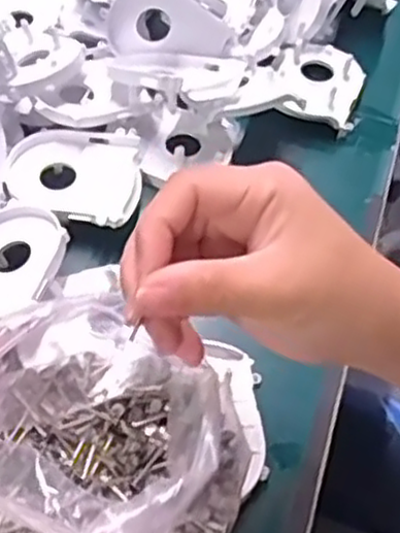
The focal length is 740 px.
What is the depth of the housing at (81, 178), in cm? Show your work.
Edge pixels: (2, 178), (142, 179)
Physical size ~ 8.8 cm
Size in the image = sqrt((142 - 2)**2 + (179 - 178)**2) = 140 px
Depth = focal length * physical size / size in the image = 740 * 8.8 / 140 = 46.5 cm
